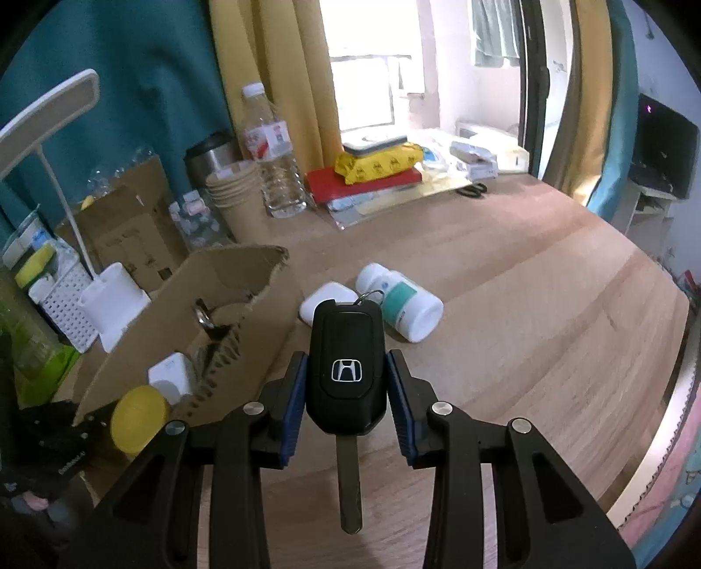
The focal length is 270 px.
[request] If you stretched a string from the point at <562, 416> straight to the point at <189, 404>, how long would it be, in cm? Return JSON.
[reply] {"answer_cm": 26.6}
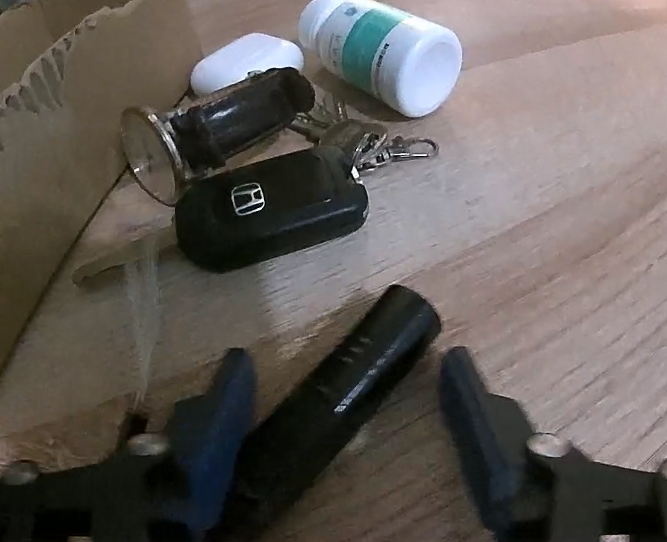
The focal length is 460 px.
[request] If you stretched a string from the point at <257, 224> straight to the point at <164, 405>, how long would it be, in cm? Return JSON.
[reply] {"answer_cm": 6.5}
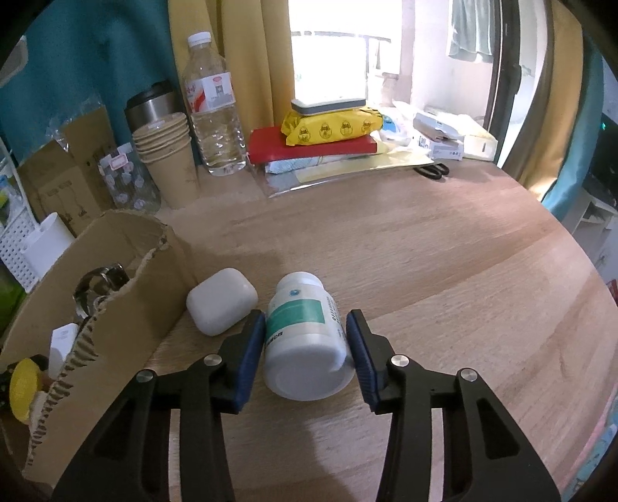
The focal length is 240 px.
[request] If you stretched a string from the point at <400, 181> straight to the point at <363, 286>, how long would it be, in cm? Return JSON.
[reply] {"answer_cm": 17.8}
